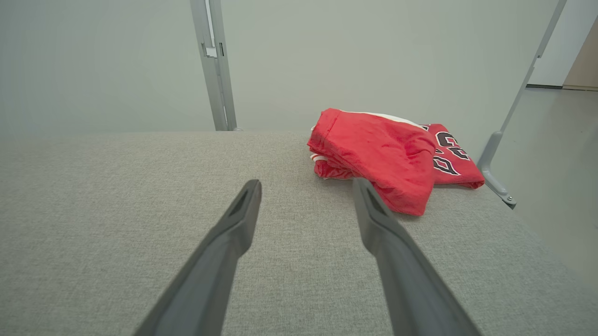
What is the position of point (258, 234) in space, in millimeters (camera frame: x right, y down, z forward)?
(-40, 69, 238)

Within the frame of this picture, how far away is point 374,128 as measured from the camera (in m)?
0.306

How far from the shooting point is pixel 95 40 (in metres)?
0.571

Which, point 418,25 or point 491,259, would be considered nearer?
point 491,259

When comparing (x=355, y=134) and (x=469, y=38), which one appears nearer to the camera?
(x=355, y=134)

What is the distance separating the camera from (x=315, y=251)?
8.91 inches

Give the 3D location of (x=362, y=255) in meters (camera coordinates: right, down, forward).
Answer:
(0.064, 0.085, 0.225)

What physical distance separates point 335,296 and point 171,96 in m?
0.706

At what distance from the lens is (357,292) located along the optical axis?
196 mm

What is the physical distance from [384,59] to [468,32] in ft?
0.767

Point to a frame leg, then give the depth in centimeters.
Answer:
(489, 150), 81.4 centimeters

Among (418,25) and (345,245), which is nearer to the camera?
(345,245)

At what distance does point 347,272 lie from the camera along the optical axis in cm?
21.0

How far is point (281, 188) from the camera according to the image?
0.977 feet

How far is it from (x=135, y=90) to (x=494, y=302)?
0.862 m

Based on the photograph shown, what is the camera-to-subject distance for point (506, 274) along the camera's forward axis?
213mm

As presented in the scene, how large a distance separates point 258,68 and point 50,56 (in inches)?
22.13

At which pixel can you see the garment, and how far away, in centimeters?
(387, 156), 28.0 centimeters

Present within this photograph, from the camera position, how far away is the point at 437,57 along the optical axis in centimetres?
64.0
